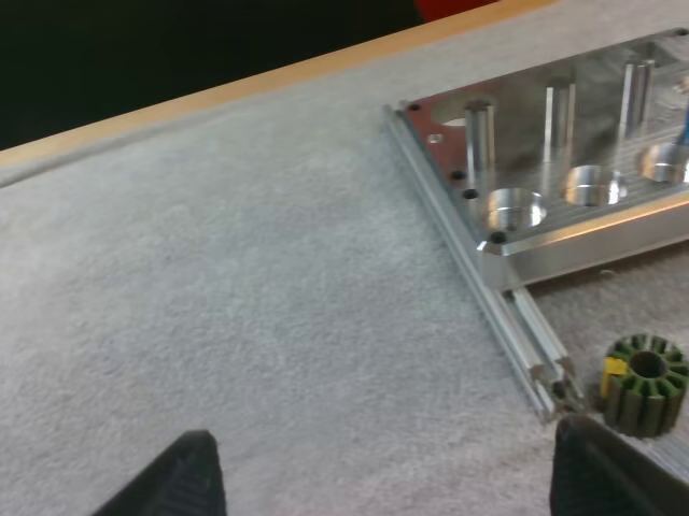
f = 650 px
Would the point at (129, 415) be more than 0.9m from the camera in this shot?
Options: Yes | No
No
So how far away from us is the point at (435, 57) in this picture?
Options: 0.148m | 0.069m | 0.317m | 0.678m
0.678m
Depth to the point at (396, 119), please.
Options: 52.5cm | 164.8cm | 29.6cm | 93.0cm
52.5cm
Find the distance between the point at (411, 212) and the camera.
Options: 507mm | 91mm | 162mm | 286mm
507mm
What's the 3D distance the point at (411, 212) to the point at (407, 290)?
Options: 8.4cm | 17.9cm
8.4cm
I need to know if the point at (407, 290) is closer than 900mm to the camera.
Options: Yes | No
Yes
